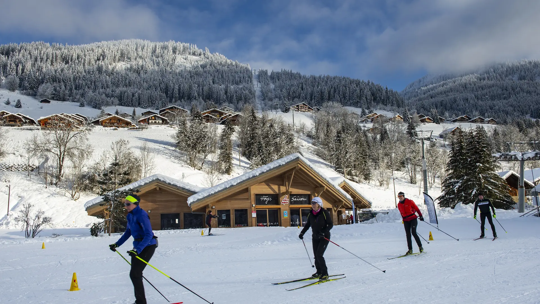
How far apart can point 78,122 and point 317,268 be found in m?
55.8

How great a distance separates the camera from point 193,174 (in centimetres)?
4891

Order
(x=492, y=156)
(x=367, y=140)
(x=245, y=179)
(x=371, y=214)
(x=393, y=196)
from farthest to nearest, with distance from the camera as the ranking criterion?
1. (x=367, y=140)
2. (x=393, y=196)
3. (x=371, y=214)
4. (x=492, y=156)
5. (x=245, y=179)

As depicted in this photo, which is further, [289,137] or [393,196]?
[289,137]

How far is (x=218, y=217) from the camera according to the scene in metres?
21.9

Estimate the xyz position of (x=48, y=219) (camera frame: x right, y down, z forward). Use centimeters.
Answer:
(-1747, 532, 2570)

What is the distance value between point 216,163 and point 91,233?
1412 inches

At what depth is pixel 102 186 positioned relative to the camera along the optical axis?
2214cm

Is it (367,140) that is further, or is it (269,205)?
(367,140)

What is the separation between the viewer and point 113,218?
63.9ft

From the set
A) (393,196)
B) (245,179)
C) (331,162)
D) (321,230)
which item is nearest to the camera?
(321,230)

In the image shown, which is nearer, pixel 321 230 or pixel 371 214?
pixel 321 230

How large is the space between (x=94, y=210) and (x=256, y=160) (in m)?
32.0

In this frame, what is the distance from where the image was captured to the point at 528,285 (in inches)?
208

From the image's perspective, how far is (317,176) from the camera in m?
22.2

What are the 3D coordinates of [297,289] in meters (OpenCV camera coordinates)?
(0.49, 2.51, 5.93)

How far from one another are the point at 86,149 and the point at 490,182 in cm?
5118

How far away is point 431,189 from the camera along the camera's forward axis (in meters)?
60.0

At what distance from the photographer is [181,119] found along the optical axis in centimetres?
6656

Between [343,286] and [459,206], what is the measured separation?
69.0 feet

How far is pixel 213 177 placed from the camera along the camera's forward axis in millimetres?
48938

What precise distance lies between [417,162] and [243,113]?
40.4 metres

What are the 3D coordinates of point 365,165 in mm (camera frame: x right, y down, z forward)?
(18346, 2505, 62344)
